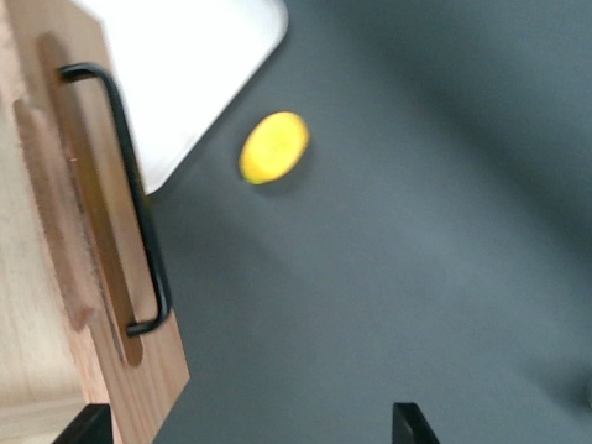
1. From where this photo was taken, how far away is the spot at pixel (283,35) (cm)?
53.1 cm or so.
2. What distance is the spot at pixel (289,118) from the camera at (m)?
The spot at pixel (289,118) sits about 0.512 m away.
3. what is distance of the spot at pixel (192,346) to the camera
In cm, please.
Somewhere near 57.6 cm.
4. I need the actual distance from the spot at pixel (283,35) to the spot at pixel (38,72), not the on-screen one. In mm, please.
Looks like 332 mm.
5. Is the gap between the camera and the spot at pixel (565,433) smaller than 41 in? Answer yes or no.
yes
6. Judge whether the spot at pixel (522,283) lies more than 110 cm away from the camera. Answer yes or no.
no
